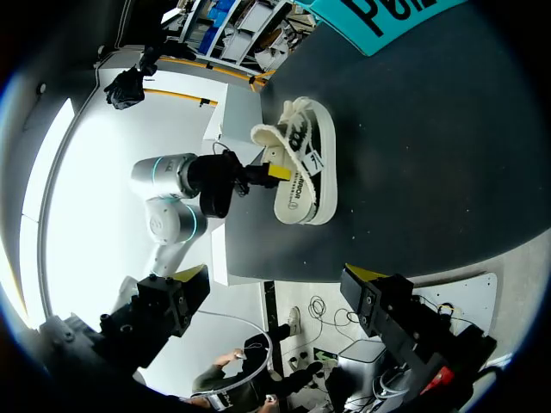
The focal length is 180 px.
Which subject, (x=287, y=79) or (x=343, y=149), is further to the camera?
(x=287, y=79)

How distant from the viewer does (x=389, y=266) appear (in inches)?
7.89

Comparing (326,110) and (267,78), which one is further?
(267,78)

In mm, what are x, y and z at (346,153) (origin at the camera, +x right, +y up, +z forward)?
(118, 87, 283)

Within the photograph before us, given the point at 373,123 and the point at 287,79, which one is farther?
the point at 287,79

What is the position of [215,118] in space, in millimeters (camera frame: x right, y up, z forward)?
(-265, 378, 697)

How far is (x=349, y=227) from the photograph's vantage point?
10.50 inches

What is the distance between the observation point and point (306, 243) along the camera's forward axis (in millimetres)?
347

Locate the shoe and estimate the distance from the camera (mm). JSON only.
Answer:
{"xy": [306, 172], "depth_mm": 262}

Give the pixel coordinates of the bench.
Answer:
[430,155]

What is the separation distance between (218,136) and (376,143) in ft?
2.57

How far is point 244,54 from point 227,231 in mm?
2253

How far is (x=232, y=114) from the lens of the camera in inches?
20.03

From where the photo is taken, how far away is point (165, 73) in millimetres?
1429

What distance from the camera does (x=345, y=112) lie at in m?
0.28

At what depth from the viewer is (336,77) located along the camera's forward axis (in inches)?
11.87

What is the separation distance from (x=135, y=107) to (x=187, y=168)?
2024mm

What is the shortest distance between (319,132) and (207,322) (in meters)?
1.71

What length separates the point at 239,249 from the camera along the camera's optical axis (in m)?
0.63
